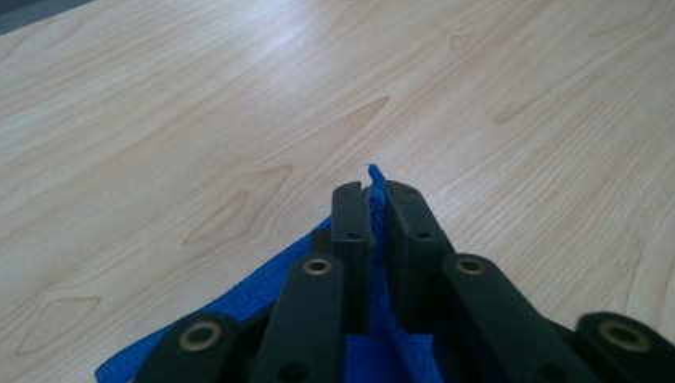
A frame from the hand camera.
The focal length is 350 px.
### how far apart the spot at (211, 324) and the spot at (225, 222)
[cm]
10.4 cm

### Less than 12 cm from the camera: is that where the spot at (243, 95) is?
no

### Does the spot at (404, 102) appear deeper in the image than the spot at (211, 324)?
yes

